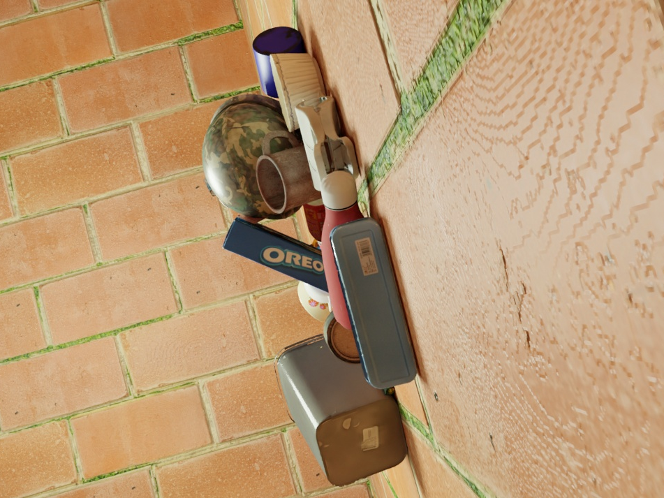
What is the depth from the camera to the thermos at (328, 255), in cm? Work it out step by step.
Edge pixels: (345, 171), (341, 326)
Real span parallel to the image plane ≈ 20.4 cm
Span in the image = sqrt((345 - 341)^2 + (326 - 171)^2) = 155 px
Focal length ≈ 640 px
Distance = focal length * real span / span in the image = 640 * 20.4 / 155 = 84.2 cm
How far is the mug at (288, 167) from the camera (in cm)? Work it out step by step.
Edge pixels: (269, 132), (296, 208)
Real span parallel to the image plane ≈ 12.3 cm
Span in the image = sqrt((296 - 269)^2 + (208 - 132)^2) = 81 px
Distance = focal length * real span / span in the image = 640 * 12.3 / 81 = 97.2 cm
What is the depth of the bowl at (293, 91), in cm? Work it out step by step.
Edge pixels: (273, 53), (292, 132)
Real span parallel to the image plane ≈ 11.9 cm
Span in the image = sqrt((292 - 273)^2 + (132 - 53)^2) = 81 px
Distance = focal length * real span / span in the image = 640 * 11.9 / 81 = 94.0 cm
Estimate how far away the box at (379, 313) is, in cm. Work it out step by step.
Edge pixels: (352, 221), (393, 387)
Real span parallel to the image plane ≈ 20.8 cm
Span in the image = sqrt((393 - 352)^2 + (387 - 221)^2) = 171 px
Distance = focal length * real span / span in the image = 640 * 20.8 / 171 = 77.8 cm
